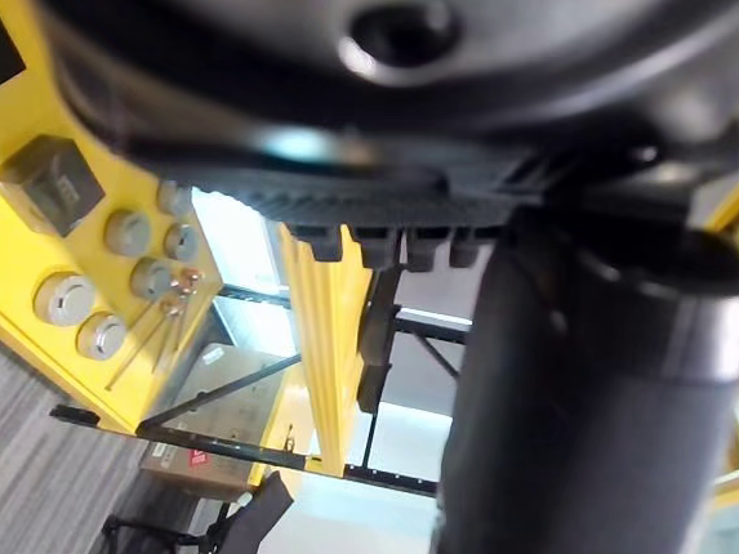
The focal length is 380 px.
what is distance of the point at <85, 460> to the camera
In cm, please. Digits only.
117.2
Give me the range from the camera to the point at <21, 244>. In cm, please. Digits only.
64.0
Tell me how far into the scene the point at <79, 233> sits, measured from the camera. In cm, please. Digits only.
73.6
Which has the larger depth value, the point at <524, 421> or the point at <130, 331>?
point at <130, 331>
How far from the camera would you say the point at <490, 376> is, in cm? Digits only.
5.4
Quick one: depth of the point at <17, 521>, in cm? Digits only.
95.9
